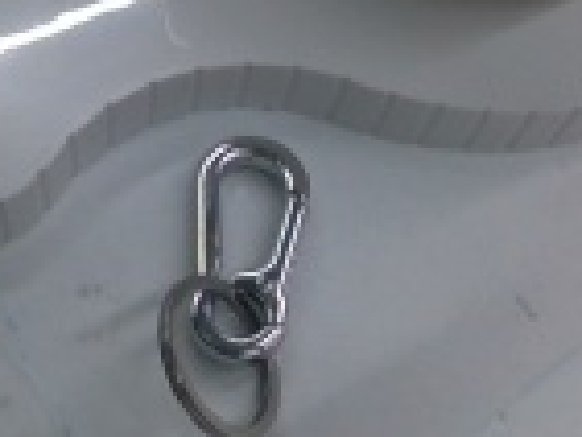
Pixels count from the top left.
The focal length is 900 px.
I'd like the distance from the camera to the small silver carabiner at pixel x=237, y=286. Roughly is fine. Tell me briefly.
Approximately 175 mm.
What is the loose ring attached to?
The loose ring is looped through the eye at the lower end of the metal clip.
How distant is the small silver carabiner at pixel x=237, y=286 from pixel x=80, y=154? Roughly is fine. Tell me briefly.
About 41 mm.
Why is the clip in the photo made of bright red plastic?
It isn't; it's silver-coloured and looks metallic.
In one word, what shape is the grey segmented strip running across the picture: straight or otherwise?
Wavy
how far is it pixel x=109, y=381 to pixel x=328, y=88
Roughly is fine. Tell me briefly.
Around 76 mm.
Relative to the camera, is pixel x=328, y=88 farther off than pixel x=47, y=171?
Yes.
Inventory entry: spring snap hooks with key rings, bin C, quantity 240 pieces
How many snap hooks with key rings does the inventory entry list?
240 pieces
